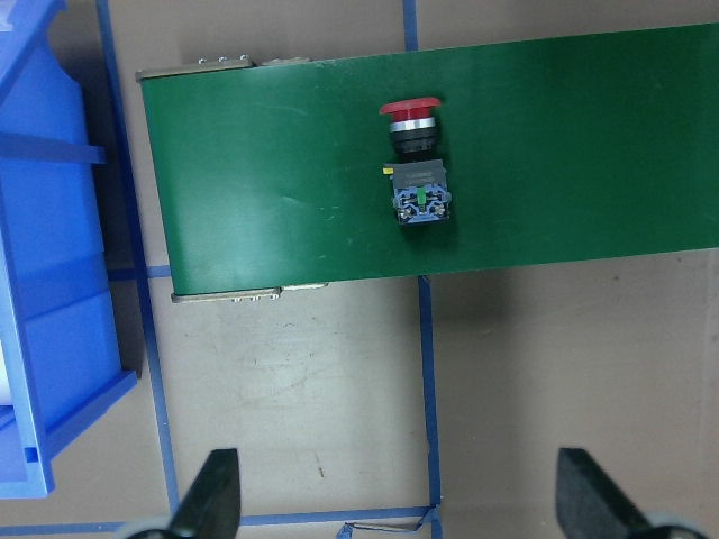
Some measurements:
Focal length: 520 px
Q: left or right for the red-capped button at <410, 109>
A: Right, judging by the image.
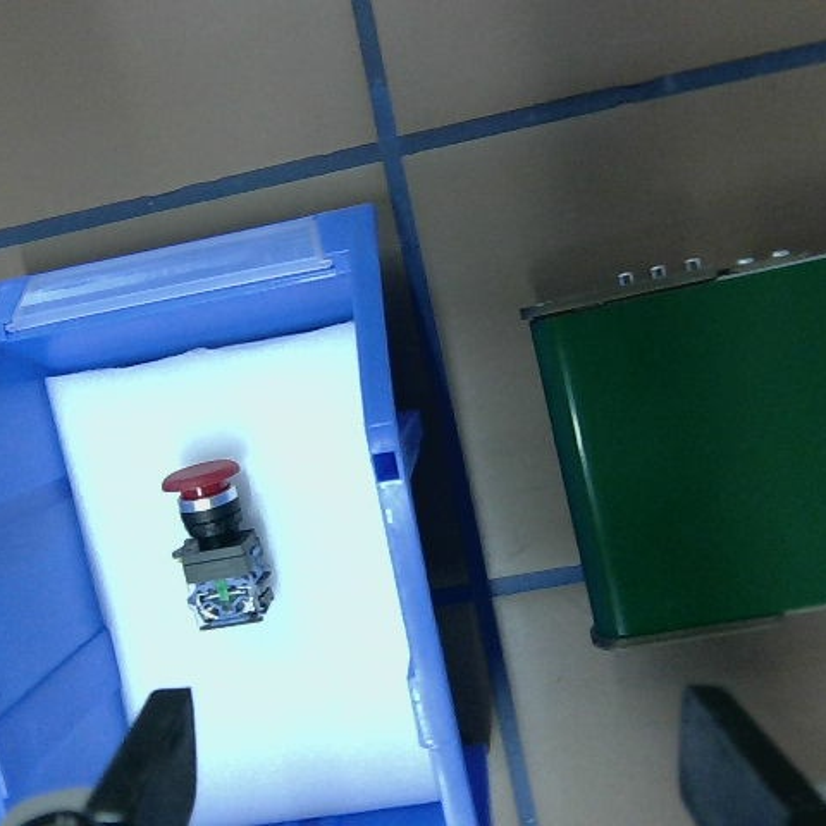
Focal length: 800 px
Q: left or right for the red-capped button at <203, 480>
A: Left, judging by the image.
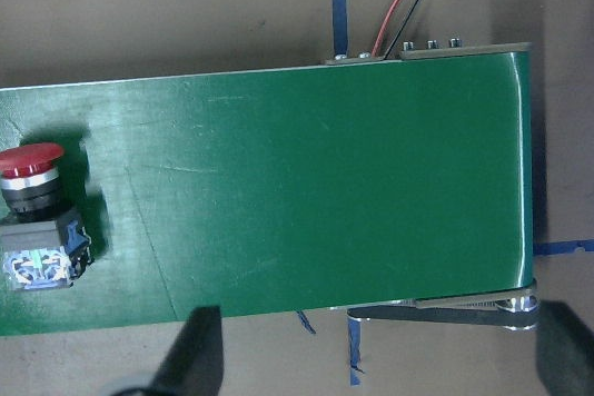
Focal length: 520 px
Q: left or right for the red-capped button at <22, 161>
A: Left, judging by the image.
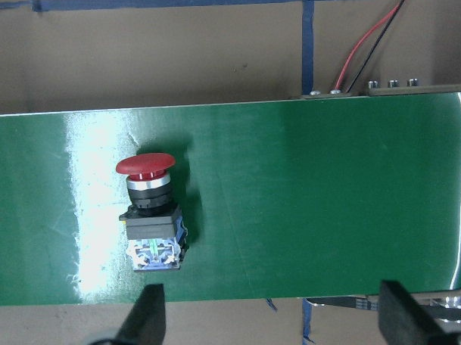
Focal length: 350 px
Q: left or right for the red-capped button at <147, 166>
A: Left, judging by the image.
